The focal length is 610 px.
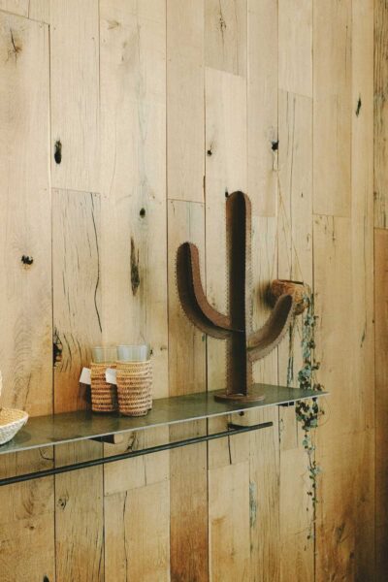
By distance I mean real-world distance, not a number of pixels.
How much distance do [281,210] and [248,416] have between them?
2.10ft

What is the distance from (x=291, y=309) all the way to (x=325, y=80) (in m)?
0.89

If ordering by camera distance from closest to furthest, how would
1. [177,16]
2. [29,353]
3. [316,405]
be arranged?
[29,353], [177,16], [316,405]

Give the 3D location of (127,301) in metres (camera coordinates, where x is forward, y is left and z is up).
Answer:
(1.54, 0.17, -0.03)

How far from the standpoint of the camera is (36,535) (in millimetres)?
1368

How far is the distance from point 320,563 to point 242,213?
4.08 feet

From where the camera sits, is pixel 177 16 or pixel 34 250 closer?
pixel 34 250

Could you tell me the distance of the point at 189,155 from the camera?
5.47ft

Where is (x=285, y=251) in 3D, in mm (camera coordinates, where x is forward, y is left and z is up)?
(1921, -287, 123)

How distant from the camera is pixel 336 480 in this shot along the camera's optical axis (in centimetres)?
209

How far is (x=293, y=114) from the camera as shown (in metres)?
1.95

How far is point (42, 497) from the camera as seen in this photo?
1.38m

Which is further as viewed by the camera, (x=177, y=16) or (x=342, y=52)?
(x=342, y=52)

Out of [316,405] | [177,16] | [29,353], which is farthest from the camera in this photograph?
[316,405]

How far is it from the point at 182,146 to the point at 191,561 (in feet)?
3.68

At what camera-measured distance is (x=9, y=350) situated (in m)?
1.33

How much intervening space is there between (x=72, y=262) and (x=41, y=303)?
0.12 meters

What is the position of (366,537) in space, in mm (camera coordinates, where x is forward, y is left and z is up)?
(2197, -617, -885)

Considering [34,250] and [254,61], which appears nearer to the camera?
[34,250]

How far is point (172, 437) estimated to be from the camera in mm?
1635

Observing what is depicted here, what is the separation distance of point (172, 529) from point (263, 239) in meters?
0.86

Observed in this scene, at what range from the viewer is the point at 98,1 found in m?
1.48

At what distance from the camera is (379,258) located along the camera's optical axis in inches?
88.5
